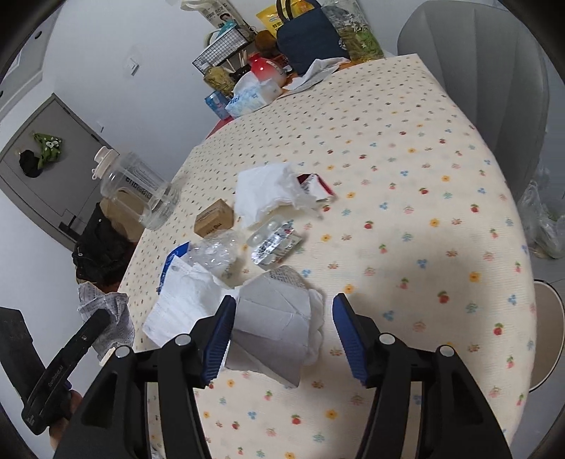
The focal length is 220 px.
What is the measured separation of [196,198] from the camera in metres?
0.38

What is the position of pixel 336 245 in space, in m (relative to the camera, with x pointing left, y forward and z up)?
(-0.043, 0.171, -0.002)

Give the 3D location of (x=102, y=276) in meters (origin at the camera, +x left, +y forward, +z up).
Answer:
(0.610, 0.540, -0.118)

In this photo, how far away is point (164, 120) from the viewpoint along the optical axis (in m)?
1.06

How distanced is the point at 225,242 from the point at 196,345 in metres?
0.18

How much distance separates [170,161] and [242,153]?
52.85 inches

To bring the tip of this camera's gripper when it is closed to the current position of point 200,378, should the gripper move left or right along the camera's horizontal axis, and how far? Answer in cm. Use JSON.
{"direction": "left", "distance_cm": 2.9}

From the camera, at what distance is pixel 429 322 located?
0.10 metres

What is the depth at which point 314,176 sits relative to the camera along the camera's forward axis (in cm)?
20.9

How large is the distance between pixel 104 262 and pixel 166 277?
2.132 ft

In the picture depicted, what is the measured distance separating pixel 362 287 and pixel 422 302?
0.04m

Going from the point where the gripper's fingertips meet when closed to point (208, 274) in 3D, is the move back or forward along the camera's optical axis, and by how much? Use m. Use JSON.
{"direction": "forward", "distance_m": 0.044}

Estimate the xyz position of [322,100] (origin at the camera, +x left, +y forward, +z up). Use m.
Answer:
(-0.073, 0.332, 0.259)

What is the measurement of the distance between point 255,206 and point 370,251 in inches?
4.39

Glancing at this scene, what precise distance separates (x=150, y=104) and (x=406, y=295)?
1.51m

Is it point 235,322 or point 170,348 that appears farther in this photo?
point 235,322

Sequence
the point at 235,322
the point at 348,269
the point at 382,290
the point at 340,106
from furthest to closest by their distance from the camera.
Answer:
the point at 340,106
the point at 348,269
the point at 382,290
the point at 235,322

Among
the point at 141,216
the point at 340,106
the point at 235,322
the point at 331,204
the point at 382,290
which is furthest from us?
the point at 141,216

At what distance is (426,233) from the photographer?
132mm

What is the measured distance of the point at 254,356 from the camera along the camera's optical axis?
0.346 ft

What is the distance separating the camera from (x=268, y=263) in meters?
0.18

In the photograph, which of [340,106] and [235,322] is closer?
[235,322]

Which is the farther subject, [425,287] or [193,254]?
[193,254]

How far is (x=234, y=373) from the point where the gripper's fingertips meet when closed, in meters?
0.09

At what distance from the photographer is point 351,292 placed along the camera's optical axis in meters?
0.14

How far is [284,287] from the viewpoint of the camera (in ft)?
0.45

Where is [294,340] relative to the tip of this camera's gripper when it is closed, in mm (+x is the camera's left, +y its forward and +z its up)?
(-5, -15, -19)
